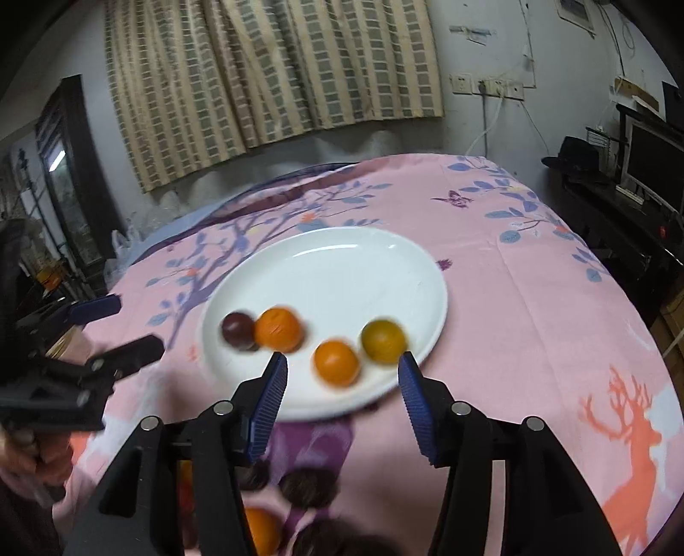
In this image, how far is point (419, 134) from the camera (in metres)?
0.893

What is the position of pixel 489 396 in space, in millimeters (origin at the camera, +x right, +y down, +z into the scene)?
(113, 81, 170)

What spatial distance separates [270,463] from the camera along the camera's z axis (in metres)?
0.168

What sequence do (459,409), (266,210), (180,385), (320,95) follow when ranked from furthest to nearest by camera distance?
1. (320,95)
2. (266,210)
3. (180,385)
4. (459,409)

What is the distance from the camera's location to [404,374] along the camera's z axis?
0.108 metres

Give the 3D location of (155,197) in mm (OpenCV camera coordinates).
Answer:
(-1031, -514, 1109)

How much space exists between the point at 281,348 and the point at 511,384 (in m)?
0.201

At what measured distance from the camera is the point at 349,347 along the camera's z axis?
19.4 centimetres

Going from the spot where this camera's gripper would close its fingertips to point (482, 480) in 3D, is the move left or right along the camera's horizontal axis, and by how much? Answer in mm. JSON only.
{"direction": "right", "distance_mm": 32}

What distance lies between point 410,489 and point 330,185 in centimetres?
56.5

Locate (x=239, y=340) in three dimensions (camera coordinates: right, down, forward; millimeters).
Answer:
(-99, 46, 232)

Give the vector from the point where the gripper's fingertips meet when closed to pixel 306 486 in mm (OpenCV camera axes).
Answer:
(-25, 90, 7)

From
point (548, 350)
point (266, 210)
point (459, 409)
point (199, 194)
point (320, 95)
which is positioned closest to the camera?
point (459, 409)

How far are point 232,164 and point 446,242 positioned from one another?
3.478 ft

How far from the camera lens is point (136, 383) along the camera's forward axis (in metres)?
0.246

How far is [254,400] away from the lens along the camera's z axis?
3.16 inches

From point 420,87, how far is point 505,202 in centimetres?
64.1

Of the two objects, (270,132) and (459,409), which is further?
(270,132)

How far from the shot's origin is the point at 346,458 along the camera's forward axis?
16.5 cm

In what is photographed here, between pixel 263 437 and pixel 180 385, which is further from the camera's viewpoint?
pixel 180 385

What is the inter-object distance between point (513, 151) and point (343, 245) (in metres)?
1.047

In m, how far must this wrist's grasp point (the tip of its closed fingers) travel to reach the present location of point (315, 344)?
0.122

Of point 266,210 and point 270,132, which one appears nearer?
point 266,210

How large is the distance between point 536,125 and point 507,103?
174 mm

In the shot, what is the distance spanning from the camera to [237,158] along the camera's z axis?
99.4cm

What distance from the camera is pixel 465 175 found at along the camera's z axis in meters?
0.485

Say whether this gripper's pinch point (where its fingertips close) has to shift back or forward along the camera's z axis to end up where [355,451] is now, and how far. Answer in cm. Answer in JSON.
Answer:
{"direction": "forward", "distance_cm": 3.8}
